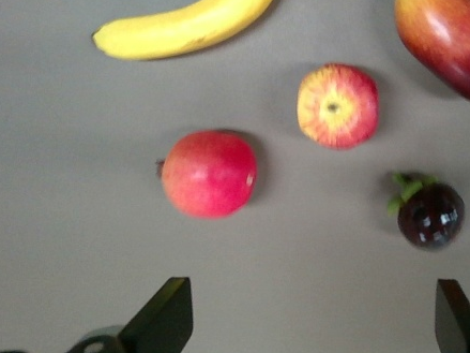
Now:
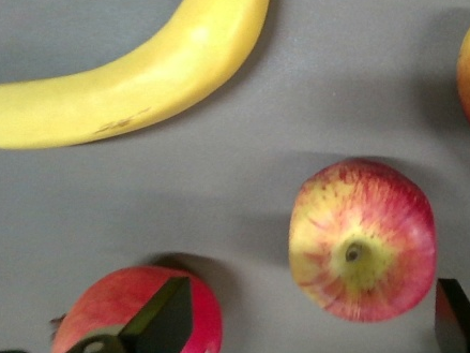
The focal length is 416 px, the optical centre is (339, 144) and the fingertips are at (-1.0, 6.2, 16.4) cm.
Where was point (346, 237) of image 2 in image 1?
[328, 97]
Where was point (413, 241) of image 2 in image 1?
[364, 100]
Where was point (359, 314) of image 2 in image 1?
[335, 142]
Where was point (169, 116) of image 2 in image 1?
[224, 39]
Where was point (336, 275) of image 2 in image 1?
[323, 119]
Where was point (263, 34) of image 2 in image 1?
out of view
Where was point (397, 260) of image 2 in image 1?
[355, 110]
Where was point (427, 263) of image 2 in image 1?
[372, 112]
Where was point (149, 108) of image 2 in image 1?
[215, 31]
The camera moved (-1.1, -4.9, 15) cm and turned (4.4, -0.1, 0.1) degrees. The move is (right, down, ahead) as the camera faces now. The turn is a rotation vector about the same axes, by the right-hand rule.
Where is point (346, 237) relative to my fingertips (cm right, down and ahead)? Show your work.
In image 1: (328, 97)
Lens distortion: small
Without the rotation = (328, 97) rotated by (-4.4, 0.1, -0.1) degrees = (329, 129)
Shift in y = 129 − 237 = -108 px
Pixels from centre = 129 − 144 = -15 px
Depth = (focal length × move down − pixels from centre × move ahead) / shift = (416 × (-4.9) − (-15) × 15) / (-108) = (-2038.4 − (-225)) / (-108) = -1813.4 / (-108) = 16.8 cm
Right of the camera = (x − centre x) × depth / focal length = (346 − 339) × 16.8 / 416 = 0.3 cm
Down from the camera = (y − centre y) × depth / focal length = (237 − 144) × 16.8 / 416 = 3.8 cm
Offset = (right, down, depth) − fingertips = (0.3, 3.8, 16.8) − (-1.0, 6.2, 16.4) = (1.3, -2.4, 0.4) cm
Between the fingers? no
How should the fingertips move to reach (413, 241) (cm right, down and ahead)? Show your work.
In image 1: (364, 100)
Lens distortion: small
Without the rotation = (364, 100) rotated by (-4.4, 0.1, -0.1) degrees = (365, 132)
Shift in y = 132 − 241 = -109 px
Pixels from centre = 132 − 144 = -12 px
Depth = (focal length × move down − pixels from centre × move ahead) / shift = (416 × (-4.9) − (-12) × 15) / (-109) = (-2038.4 − (-180)) / (-109) = -1858.4 / (-109) = 17.0 cm
Right of the camera = (x − centre x) × depth / focal length = (413 − 339) × 17.0 / 416 = 3.0 cm
Down from the camera = (y − centre y) × depth / focal length = (241 − 144) × 17.0 / 416 = 4.0 cm
Offset = (right, down, depth) − fingertips = (3.0, 4.0, 17.0) − (-1.0, 6.2, 16.4) = (4.0, -2.2, 0.6) cm
Between the fingers? no
